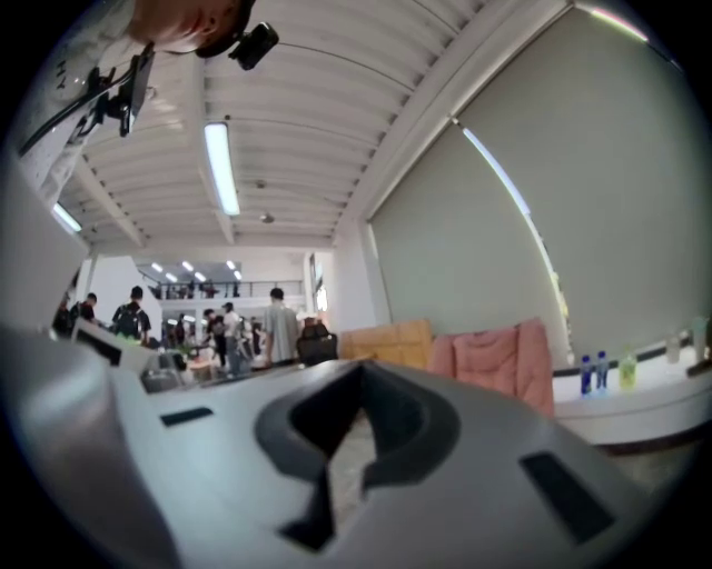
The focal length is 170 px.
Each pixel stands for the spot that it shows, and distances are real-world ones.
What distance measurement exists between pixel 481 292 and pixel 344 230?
2.31 metres

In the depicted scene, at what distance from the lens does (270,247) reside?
271.5 centimetres

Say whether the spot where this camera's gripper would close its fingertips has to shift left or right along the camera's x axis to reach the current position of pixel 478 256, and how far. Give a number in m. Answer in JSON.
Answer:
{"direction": "right", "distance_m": 0.873}

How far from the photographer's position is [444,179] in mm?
1257

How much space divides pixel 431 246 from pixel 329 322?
294.9 centimetres

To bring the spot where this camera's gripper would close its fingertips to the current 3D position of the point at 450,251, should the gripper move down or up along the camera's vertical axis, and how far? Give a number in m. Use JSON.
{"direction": "up", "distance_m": 0.294}

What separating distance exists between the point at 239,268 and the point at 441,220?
5128 mm

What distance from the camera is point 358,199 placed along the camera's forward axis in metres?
2.20

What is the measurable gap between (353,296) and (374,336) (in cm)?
81.3

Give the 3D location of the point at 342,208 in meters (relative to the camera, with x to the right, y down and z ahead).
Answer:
(-0.311, -1.160, 2.546)

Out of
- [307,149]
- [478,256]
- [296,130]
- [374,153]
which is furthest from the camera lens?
[374,153]

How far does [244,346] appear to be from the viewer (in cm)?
271.2

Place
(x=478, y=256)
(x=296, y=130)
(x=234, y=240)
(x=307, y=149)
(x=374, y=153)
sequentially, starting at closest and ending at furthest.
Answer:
(x=478, y=256)
(x=296, y=130)
(x=307, y=149)
(x=374, y=153)
(x=234, y=240)

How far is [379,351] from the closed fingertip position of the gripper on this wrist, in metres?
1.91

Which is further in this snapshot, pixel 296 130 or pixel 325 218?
pixel 325 218

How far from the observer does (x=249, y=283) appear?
164.37 inches

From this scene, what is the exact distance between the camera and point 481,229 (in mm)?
1037

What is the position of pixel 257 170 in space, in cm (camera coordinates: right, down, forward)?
(-121.9, -128.9, 155.5)

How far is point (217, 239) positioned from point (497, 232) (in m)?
3.71

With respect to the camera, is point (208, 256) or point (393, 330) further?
point (208, 256)

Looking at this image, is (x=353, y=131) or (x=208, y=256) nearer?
(x=353, y=131)

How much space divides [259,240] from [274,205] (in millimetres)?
835

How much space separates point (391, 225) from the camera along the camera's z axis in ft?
6.58

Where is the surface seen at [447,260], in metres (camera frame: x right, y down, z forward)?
(0.739, -0.167, 1.323)

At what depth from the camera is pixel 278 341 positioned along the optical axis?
1610mm

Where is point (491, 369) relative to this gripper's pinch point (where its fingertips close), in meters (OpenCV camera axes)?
(0.668, 0.404, 0.552)

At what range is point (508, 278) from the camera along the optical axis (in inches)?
34.71
